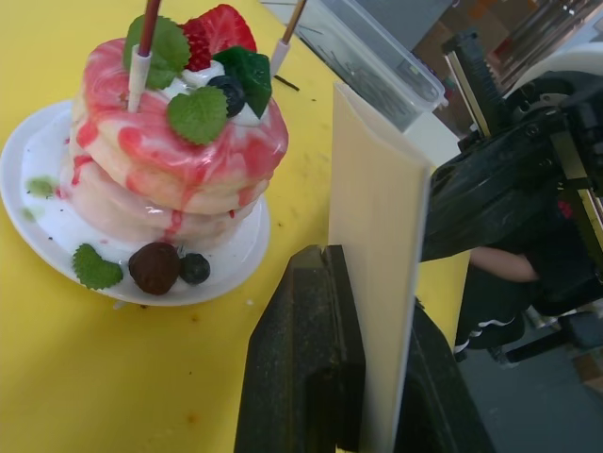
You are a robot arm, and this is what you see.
1. how far away is the spot at pixel (379, 94) from the camera in this shot
Give it in centimeters.
around 45.2 centimeters
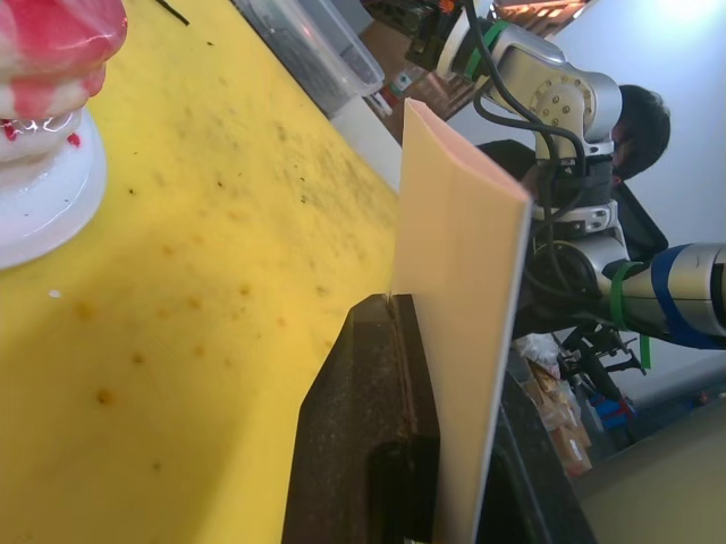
2. how far away is the spot at pixel (142, 70) from the camera in this shot
Give it in centimeters.
around 21.0 centimeters
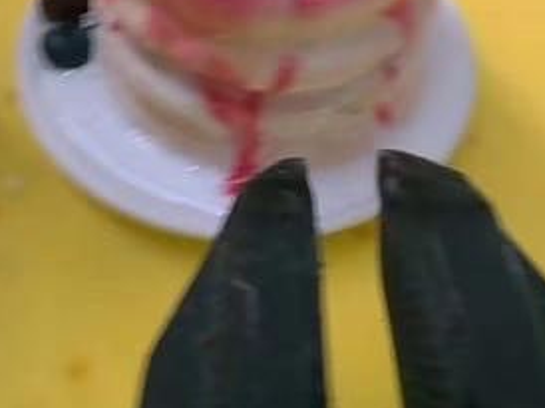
3. how far away is the spot at pixel (187, 126) from the camera in this shot
Give it in centimeters.
around 18.4 centimeters
